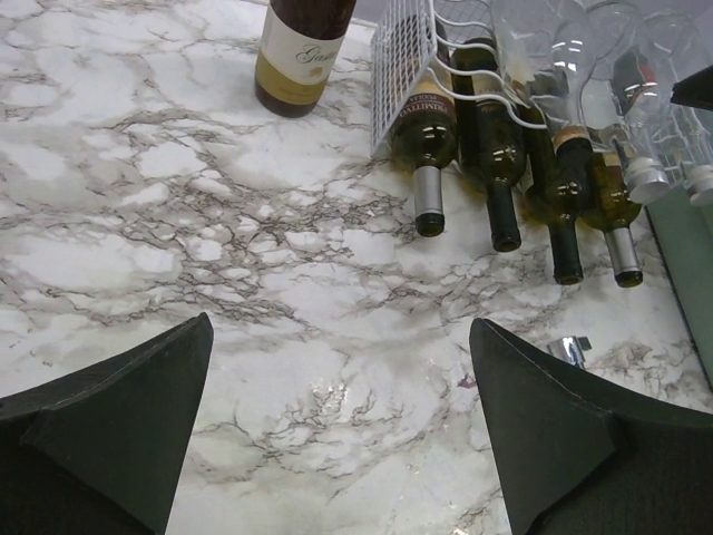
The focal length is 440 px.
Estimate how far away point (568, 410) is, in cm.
8.1
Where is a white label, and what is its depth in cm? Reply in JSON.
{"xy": [303, 58], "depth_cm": 41.0}
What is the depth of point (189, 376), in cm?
13.0
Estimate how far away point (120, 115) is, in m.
0.407
